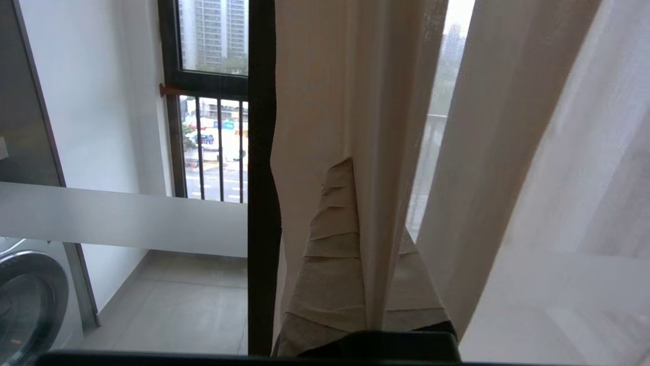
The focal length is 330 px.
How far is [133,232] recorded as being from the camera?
0.360 meters

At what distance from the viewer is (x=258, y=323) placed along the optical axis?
39.6 cm

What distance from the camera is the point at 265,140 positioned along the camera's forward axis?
29.6 cm
